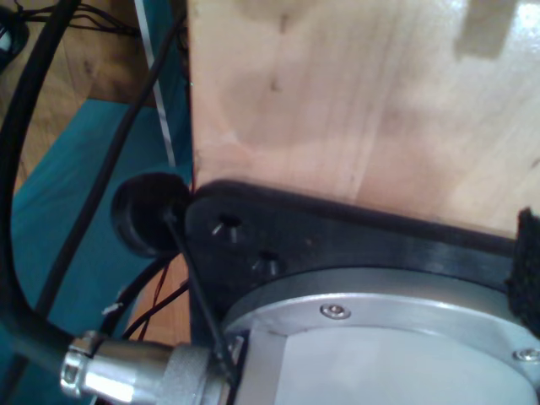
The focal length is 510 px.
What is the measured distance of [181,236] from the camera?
152 millimetres

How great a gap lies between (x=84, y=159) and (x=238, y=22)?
1.248 m

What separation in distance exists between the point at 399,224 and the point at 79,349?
0.106m

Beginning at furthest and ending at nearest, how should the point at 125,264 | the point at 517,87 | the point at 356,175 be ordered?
the point at 125,264
the point at 356,175
the point at 517,87

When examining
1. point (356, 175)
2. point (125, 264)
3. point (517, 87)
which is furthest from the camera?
point (125, 264)

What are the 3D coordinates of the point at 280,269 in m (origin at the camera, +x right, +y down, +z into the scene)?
(0.004, 0.019, 0.155)

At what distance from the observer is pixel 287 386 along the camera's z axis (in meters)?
0.156

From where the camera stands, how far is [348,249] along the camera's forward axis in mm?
141

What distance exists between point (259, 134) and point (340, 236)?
0.119ft

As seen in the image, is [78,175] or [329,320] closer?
[329,320]

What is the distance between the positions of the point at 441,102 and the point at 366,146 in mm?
20

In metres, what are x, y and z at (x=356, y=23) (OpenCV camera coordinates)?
(0.017, -0.035, 0.099)

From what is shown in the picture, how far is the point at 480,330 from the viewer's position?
13.9cm

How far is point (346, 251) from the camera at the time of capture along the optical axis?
0.465 ft

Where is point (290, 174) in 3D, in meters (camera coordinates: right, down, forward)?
(0.006, -0.008, 0.132)

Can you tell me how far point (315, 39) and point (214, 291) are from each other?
9.7 cm

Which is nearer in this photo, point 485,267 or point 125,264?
point 485,267

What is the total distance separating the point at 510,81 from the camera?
0.102m

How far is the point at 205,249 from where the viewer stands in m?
0.156

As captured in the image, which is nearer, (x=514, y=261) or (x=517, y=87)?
(x=517, y=87)

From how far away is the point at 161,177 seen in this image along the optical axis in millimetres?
153

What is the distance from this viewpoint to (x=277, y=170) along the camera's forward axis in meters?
0.132

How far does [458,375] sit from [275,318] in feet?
0.174
